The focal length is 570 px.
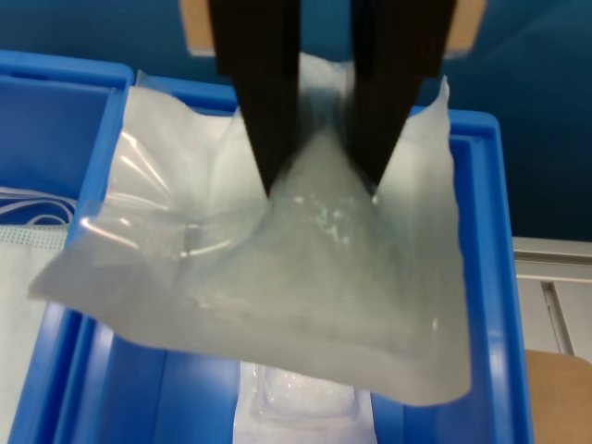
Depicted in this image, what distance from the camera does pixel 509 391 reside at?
196 millimetres

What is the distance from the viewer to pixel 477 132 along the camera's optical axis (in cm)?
24.2

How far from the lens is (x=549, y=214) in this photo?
63.1 centimetres

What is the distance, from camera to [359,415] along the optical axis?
0.292 meters

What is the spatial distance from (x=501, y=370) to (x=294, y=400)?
11.0 cm

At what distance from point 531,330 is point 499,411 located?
7.44 inches

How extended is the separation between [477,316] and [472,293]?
0.011m

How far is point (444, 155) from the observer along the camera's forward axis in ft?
0.565

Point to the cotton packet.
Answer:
(278, 268)

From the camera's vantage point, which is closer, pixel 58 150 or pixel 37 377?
pixel 37 377

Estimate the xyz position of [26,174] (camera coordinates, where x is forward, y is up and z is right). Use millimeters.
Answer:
(303, 24, -143)

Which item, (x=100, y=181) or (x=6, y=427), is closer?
(x=100, y=181)

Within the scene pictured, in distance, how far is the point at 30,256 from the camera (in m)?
0.314

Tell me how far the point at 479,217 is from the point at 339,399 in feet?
0.375

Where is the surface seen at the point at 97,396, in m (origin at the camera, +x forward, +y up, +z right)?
(0.184, -0.056, -0.064)

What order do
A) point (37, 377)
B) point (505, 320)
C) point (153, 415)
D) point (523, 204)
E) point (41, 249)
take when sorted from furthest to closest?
point (523, 204)
point (41, 249)
point (153, 415)
point (505, 320)
point (37, 377)

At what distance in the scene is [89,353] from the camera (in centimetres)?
18.8

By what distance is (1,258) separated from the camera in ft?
1.017
